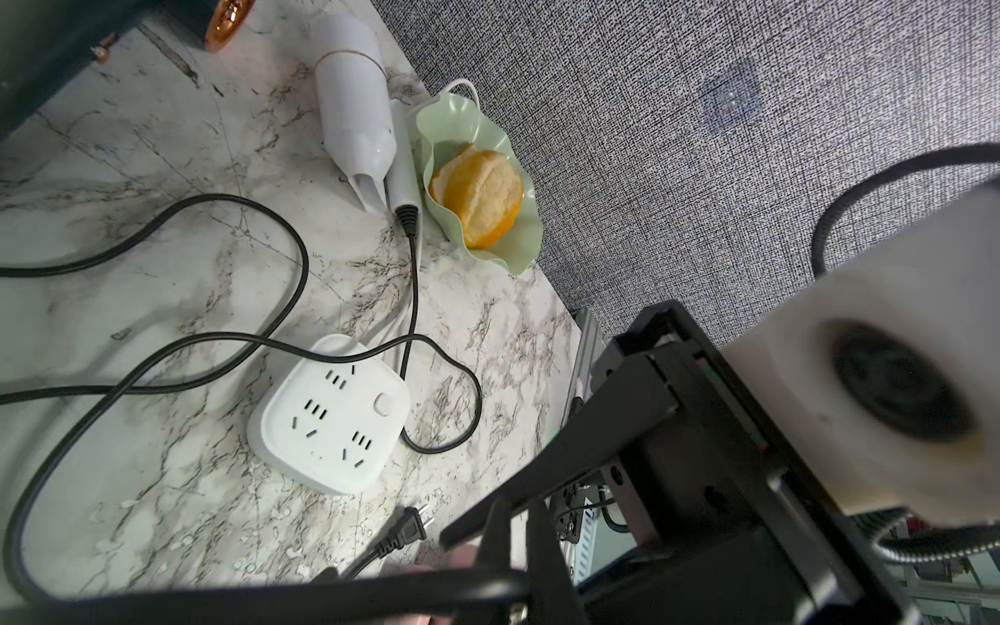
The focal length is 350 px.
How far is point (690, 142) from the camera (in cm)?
51.0
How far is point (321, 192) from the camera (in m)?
0.325
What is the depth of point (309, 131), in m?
0.329
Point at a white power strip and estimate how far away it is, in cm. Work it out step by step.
Position in the image: (324, 426)
Opposite edges: (278, 385), (390, 450)
Size in pixels = sqrt((390 - 278)^2 + (450 - 385)^2) = 129 px
Real size: about 9.6 cm
Depth = focal length * real size / size in pixels = 350 * 9.6 / 129 = 26.0 cm
